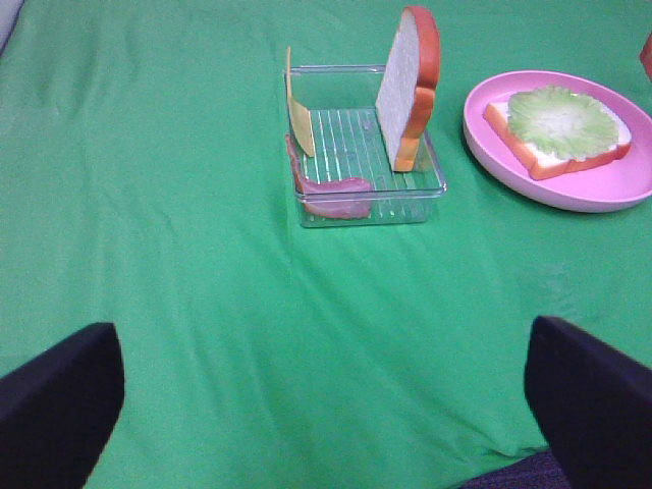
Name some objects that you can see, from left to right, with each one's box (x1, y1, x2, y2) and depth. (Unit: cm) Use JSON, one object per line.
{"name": "beige flat food slice", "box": [286, 46, 315, 157], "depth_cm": 53.6}
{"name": "bread slice", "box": [376, 6, 440, 171], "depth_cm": 46.0}
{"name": "pink plate", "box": [464, 70, 652, 212], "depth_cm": 50.9}
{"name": "bread slice", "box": [483, 101, 632, 180], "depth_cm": 49.6}
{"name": "green lettuce leaf", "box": [508, 85, 618, 160], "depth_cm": 52.5}

